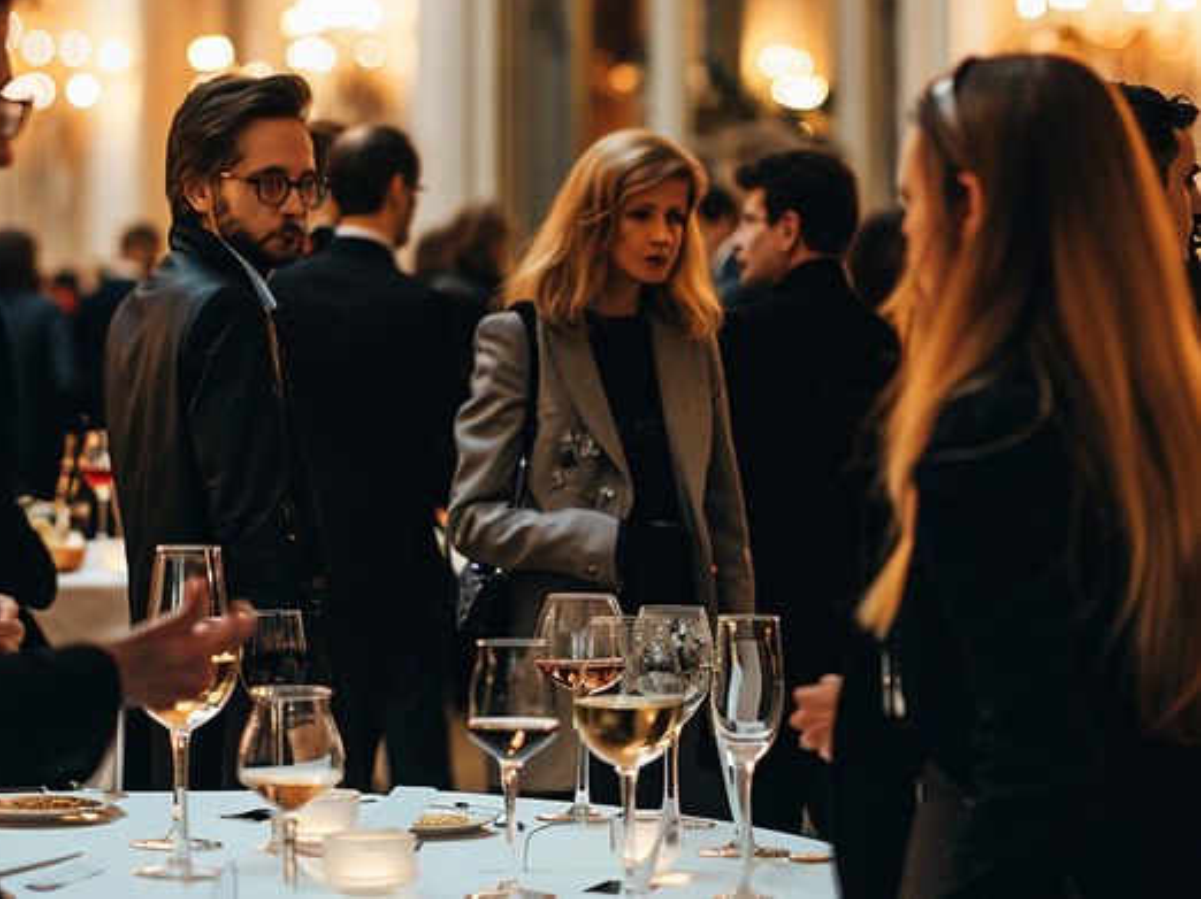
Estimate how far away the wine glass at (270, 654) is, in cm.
295.3
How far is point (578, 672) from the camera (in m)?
2.82
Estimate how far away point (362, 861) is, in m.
2.81
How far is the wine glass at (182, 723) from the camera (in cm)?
292.6
